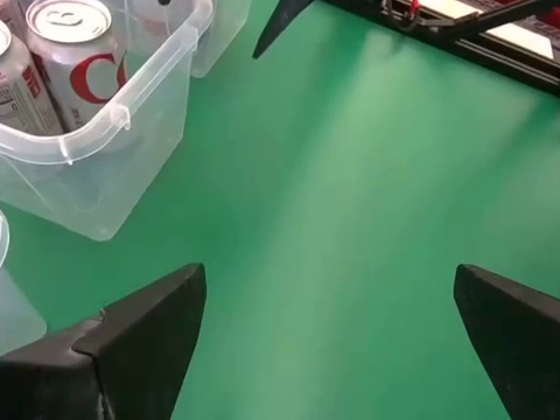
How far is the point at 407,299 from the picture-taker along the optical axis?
0.347 meters

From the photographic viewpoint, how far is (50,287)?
0.294 m

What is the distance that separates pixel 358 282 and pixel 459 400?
0.128 meters

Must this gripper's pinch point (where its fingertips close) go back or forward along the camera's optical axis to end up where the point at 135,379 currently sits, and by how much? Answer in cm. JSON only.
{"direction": "back", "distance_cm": 3.9}

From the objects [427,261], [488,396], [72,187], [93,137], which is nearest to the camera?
[93,137]

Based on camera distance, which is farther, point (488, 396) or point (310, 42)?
point (310, 42)

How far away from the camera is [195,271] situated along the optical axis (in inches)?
3.96

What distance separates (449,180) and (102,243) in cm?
37.4

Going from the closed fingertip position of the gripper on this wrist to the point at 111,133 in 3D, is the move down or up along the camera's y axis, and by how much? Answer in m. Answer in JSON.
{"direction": "up", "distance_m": 0.061}

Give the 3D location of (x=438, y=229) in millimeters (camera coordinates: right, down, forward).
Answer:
(170, 21, 398)

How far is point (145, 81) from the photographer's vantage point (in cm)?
22.5

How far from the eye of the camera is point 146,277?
31.2 centimetres

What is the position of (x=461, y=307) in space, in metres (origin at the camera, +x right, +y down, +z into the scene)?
(0.050, 0.027, 0.100)

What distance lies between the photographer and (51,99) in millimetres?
292

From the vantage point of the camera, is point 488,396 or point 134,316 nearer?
point 134,316

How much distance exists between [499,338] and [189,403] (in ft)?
0.804

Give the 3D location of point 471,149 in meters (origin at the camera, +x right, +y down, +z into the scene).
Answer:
(0.248, -0.078, 0.475)

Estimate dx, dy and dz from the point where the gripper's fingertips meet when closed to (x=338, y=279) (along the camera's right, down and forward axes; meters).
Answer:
(0.039, 0.043, 0.235)

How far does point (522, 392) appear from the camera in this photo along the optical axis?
7.7 centimetres

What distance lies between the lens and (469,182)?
44.4 cm

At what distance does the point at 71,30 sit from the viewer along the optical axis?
264mm

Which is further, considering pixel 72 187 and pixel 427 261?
pixel 427 261

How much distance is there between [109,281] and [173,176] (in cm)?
11.3

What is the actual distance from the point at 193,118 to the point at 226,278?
7.22 inches

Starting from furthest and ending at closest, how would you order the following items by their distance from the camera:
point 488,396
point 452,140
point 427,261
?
point 452,140 → point 427,261 → point 488,396

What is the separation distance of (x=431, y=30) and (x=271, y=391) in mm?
556

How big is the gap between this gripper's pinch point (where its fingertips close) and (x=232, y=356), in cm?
21.3
